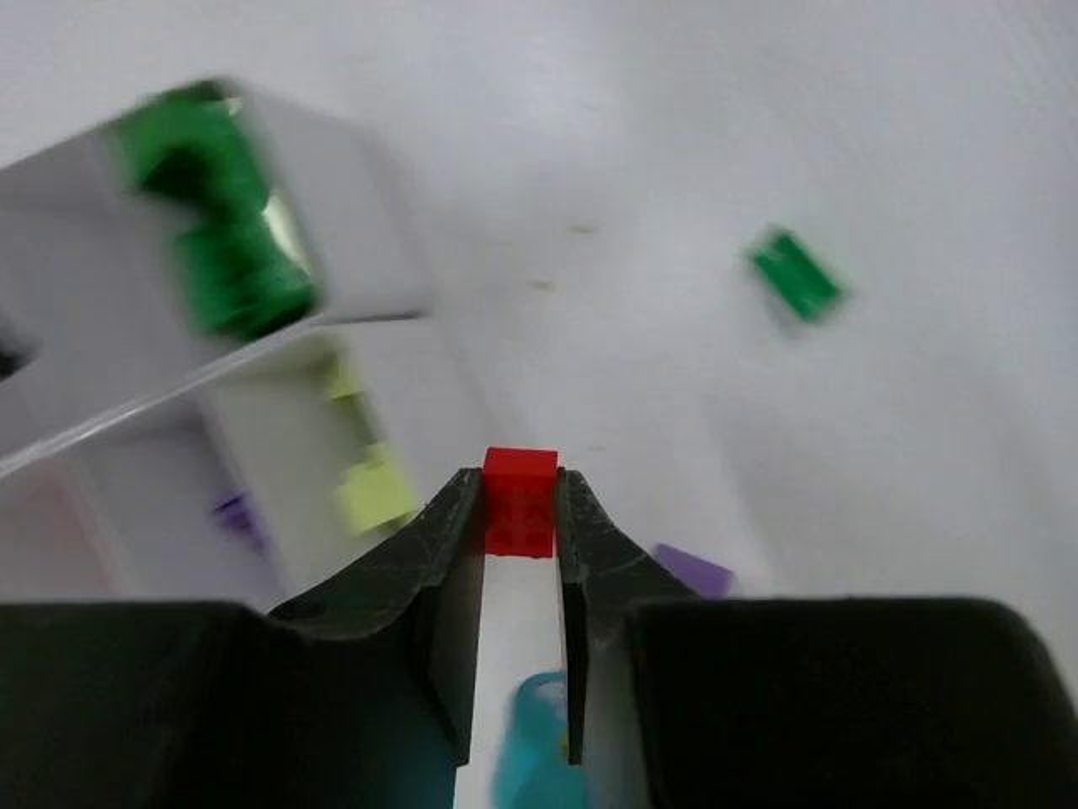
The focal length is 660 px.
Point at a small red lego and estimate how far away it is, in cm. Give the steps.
Pixel: (521, 498)
Edges: (516, 554), (520, 448)
Size in pixels = √((520 − 516)² + (554 − 448)²) = 106 px
Real size ≈ 2.3 cm
Depth = focal length × real size / size in pixels = 660 × 2.3 / 106 = 14.3 cm
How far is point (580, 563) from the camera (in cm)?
9.1
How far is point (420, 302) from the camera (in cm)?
28.2
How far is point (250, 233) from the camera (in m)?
0.224
